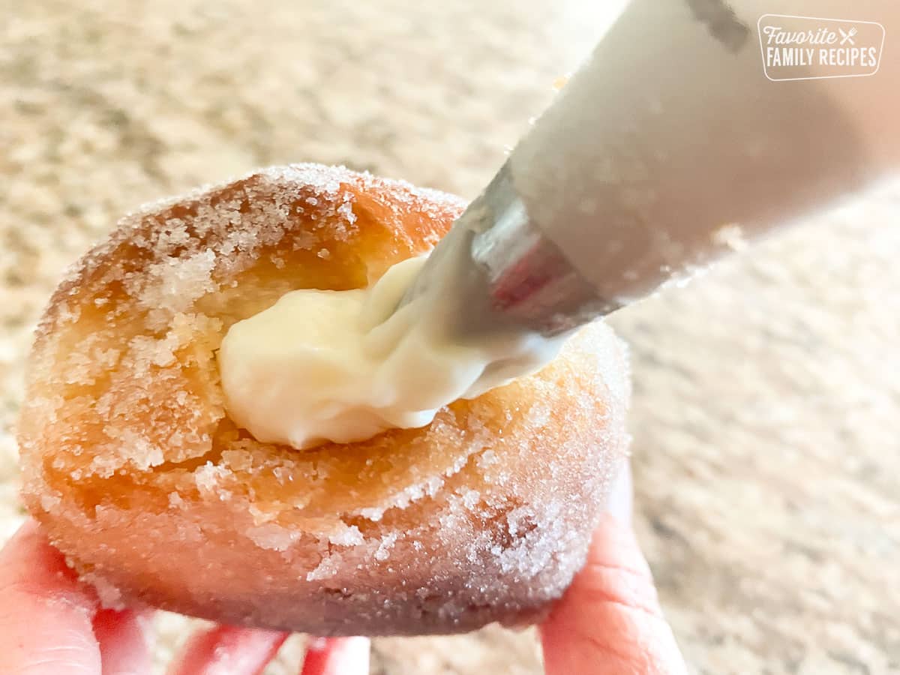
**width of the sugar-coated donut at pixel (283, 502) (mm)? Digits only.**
81

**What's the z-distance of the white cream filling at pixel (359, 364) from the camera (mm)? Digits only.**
154

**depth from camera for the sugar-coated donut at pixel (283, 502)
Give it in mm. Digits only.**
158

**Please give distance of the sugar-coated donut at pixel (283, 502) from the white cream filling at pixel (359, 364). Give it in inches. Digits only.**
0.9

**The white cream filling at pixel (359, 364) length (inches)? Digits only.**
1.8

